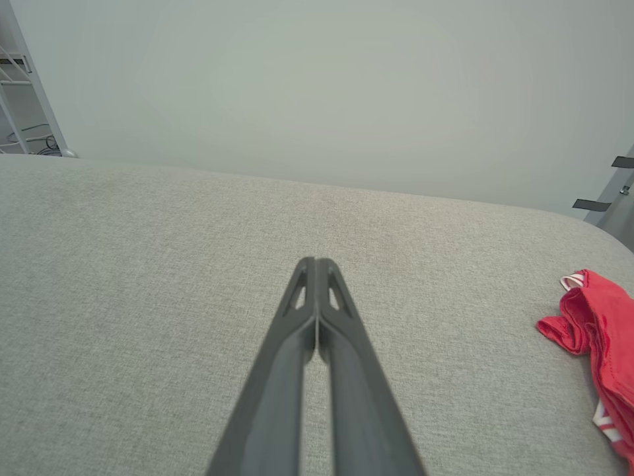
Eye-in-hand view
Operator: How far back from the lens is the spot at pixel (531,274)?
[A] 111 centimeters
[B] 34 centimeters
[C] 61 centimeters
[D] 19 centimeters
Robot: [B] 34 centimeters
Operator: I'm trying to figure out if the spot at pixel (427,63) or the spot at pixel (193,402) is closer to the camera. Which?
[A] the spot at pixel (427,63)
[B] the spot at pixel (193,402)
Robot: [B] the spot at pixel (193,402)
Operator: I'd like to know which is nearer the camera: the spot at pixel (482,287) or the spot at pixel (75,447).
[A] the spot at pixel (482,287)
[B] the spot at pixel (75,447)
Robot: [B] the spot at pixel (75,447)
